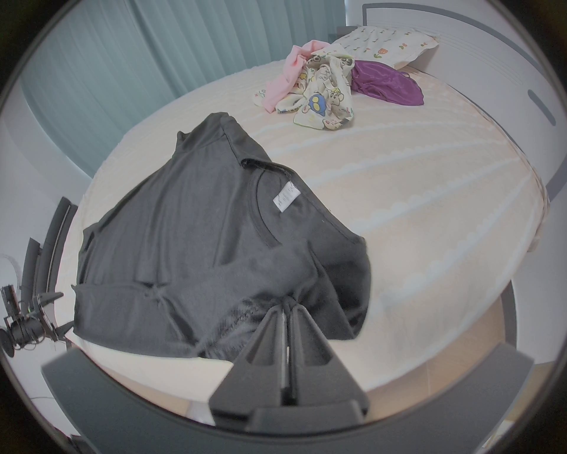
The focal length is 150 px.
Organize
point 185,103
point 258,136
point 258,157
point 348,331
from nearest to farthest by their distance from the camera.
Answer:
1. point 348,331
2. point 258,157
3. point 258,136
4. point 185,103

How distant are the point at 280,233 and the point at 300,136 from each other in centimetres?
17.4

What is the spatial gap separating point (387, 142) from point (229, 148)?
0.853 ft

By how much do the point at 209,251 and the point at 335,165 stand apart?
0.19 m

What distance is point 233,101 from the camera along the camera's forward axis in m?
0.38

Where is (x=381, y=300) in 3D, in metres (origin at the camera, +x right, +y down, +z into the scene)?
(0.087, 0.065, 0.114)

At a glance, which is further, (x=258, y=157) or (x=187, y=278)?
(x=258, y=157)

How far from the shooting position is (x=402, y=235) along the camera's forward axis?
0.441 ft

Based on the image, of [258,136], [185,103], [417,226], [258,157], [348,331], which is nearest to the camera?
[348,331]

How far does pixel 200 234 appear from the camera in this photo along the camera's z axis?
172 mm

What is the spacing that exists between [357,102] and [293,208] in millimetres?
328

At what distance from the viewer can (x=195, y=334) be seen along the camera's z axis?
0.417ft

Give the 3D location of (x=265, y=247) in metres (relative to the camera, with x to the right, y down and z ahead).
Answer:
(-0.018, 0.020, 0.152)

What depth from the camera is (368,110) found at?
246 millimetres

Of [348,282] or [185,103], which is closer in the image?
[348,282]

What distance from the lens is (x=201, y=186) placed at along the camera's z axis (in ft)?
0.69

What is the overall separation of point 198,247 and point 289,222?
0.363 ft

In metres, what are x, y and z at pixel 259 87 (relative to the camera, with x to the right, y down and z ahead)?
(-0.081, -0.479, 0.407)

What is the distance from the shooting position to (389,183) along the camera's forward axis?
164 mm

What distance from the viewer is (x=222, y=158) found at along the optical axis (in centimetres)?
22.8

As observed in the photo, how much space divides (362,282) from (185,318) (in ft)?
0.59

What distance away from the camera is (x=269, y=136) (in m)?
0.24

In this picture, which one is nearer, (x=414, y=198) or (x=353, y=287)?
(x=353, y=287)
